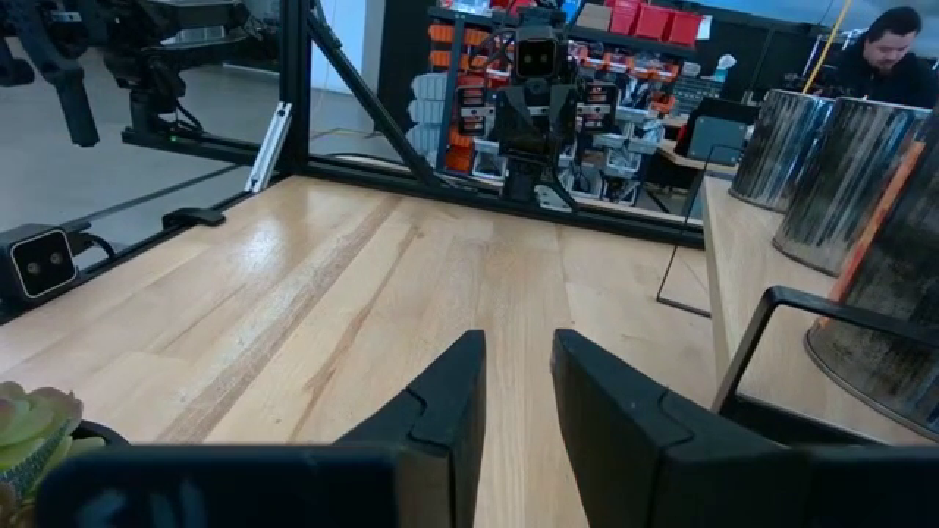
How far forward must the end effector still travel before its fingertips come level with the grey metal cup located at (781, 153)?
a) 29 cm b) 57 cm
a
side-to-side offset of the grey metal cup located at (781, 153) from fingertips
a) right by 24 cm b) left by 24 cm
a
